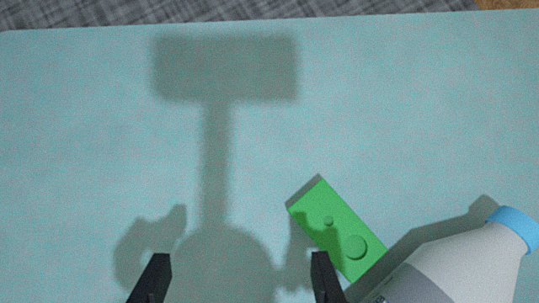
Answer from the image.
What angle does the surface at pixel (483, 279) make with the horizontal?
27 degrees
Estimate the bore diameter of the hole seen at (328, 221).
0.7 centimetres
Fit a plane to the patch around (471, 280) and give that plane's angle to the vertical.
72 degrees
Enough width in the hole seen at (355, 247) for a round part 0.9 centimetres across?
yes
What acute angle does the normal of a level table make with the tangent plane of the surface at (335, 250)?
90 degrees
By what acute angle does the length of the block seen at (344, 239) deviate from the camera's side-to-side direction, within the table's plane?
49 degrees
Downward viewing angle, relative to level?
79 degrees
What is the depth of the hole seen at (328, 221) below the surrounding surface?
0.4 centimetres
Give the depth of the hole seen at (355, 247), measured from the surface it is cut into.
0.5 centimetres
